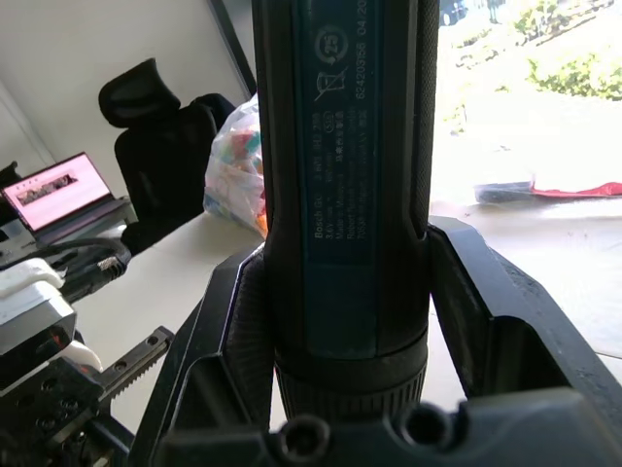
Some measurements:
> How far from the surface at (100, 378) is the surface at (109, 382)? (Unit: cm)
0.5 centimetres
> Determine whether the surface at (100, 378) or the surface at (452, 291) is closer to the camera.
the surface at (452, 291)
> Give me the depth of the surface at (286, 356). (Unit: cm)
8.3 centimetres
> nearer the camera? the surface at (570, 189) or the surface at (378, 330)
the surface at (378, 330)
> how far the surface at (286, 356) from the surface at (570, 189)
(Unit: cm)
32.4 centimetres
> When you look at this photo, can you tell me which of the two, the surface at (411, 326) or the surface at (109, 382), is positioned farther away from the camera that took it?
the surface at (109, 382)
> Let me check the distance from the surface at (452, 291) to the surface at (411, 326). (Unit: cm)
1.5 centimetres
